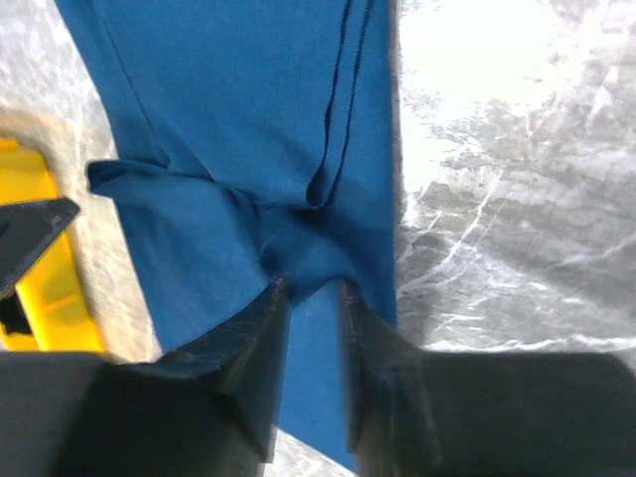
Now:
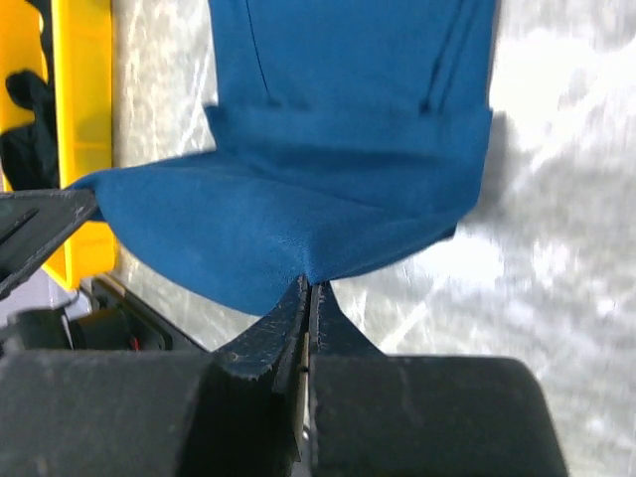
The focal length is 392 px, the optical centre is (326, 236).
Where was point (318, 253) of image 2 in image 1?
moved
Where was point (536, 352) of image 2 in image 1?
out of view
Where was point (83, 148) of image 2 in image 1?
[55, 308]
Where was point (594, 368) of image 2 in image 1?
out of view
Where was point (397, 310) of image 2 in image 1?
out of view
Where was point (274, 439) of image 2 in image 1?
on the gripper
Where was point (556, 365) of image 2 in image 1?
out of view
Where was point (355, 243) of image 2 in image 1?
moved
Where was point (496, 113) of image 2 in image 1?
hidden
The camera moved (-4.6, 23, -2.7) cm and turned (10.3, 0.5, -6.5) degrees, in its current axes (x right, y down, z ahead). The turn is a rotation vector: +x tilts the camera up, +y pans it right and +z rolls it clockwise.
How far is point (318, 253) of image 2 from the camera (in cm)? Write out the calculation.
Match in image 1: it moved, so can't triangulate
Estimated depth ≈ 14.5 cm
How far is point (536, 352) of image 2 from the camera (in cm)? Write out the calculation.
Match in image 1: out of view, so can't triangulate
Estimated depth ≈ 22.0 cm
